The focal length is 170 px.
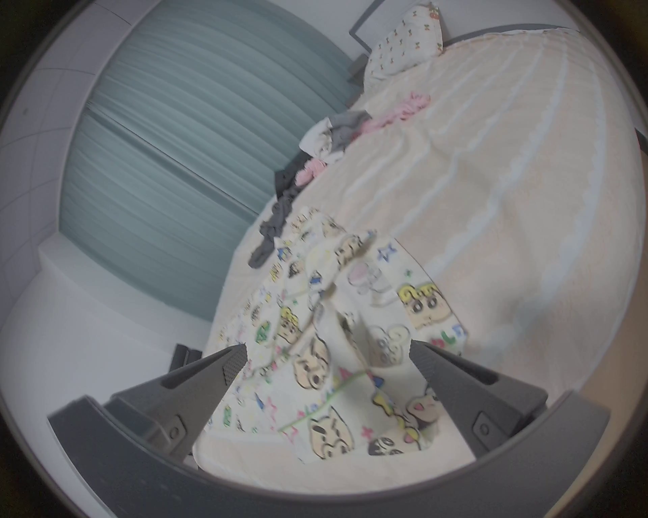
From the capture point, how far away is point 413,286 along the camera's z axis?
5.33 inches

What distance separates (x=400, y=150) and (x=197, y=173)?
165.8 centimetres

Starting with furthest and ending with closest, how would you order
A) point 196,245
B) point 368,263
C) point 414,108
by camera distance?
1. point 196,245
2. point 414,108
3. point 368,263

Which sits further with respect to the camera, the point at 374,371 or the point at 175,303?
the point at 175,303

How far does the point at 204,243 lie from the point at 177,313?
3.513 feet

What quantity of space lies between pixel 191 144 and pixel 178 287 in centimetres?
156.1

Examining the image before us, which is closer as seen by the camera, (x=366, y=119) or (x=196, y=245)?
(x=366, y=119)

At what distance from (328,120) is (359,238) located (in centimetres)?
52.8

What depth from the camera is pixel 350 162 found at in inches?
16.28

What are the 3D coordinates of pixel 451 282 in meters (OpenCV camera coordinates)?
(0.098, 0.018, 0.116)

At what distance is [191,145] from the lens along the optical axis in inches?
42.87

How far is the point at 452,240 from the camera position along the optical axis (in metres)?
0.13

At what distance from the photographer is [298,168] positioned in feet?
2.01

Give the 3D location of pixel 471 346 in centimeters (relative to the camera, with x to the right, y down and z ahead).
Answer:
(9.6, 5.7, 8.5)

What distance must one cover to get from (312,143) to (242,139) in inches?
42.39

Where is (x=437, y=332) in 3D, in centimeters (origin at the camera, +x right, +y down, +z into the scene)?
(7.9, 5.0, 10.2)

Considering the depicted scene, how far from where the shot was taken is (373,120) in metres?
0.45

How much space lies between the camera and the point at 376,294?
0.501 ft

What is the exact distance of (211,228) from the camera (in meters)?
1.51

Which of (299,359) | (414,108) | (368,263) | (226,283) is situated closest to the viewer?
(299,359)

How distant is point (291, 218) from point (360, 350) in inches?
19.42

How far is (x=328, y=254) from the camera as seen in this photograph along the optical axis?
222 millimetres

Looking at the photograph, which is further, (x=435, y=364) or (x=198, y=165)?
(x=198, y=165)
